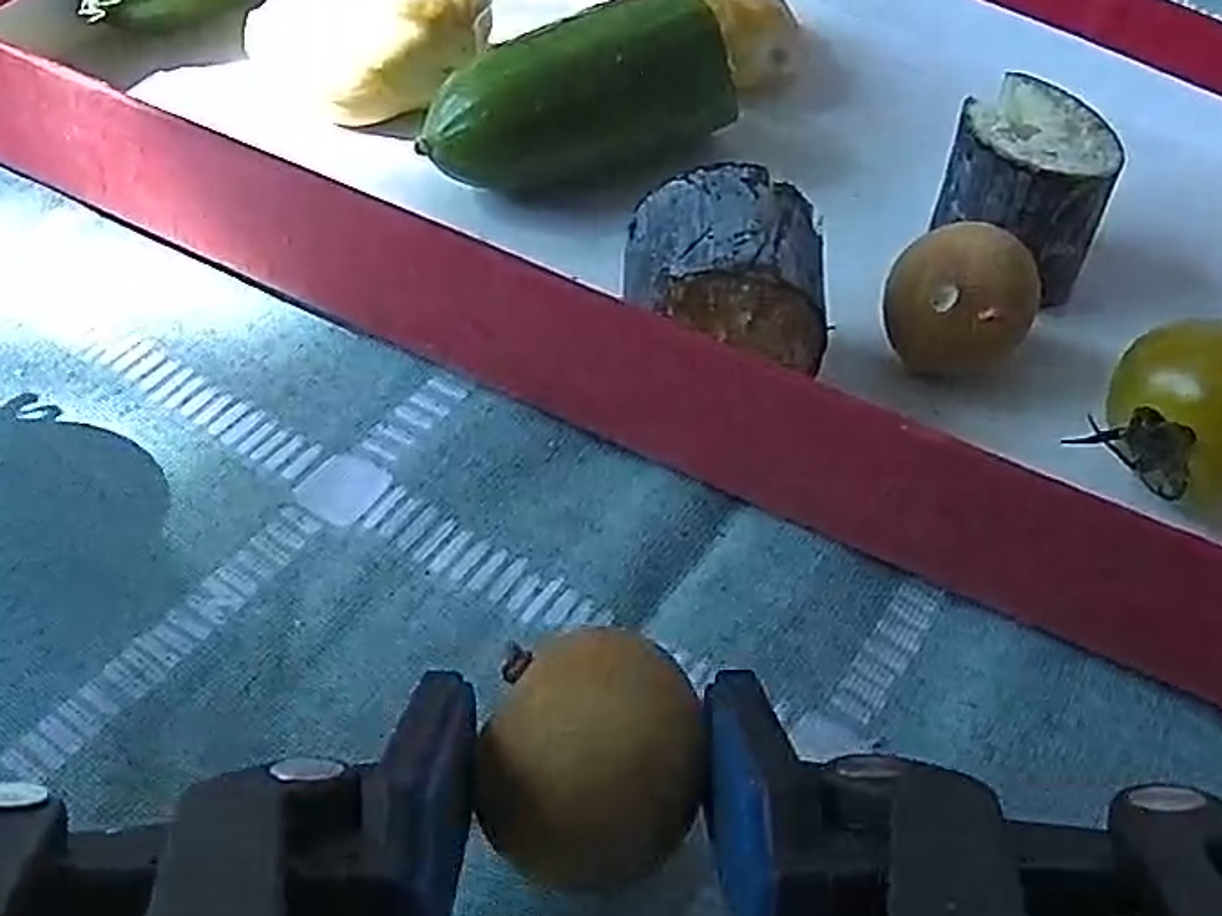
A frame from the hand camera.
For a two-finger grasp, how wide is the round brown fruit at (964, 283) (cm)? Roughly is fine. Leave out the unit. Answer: 3
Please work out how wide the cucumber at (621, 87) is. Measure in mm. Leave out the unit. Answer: 32
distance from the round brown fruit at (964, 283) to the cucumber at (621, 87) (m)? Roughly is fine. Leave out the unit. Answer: 0.08
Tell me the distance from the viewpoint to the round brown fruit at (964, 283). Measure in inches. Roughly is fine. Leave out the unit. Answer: 9
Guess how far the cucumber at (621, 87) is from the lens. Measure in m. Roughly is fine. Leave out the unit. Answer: 0.26
